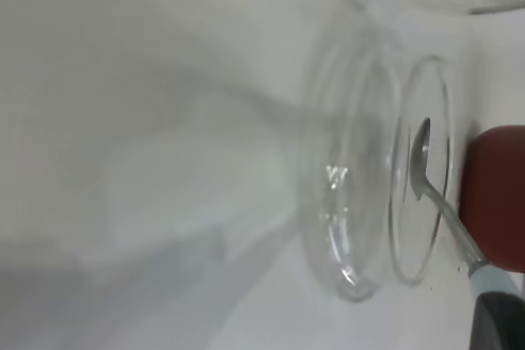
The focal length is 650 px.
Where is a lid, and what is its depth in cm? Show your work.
Location: (370, 94)
Opposite edges: (362, 299), (386, 31)
Size in the image = √((386 − 362)² + (299 − 31)²) = 269 px
Physical size ≈ 9.8 cm
Distance from the camera = focal length × physical size / size in the image = 650 × 9.8 / 269 = 23.7 cm
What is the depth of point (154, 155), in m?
0.12
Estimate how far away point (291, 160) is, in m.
0.17
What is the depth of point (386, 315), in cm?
27.2
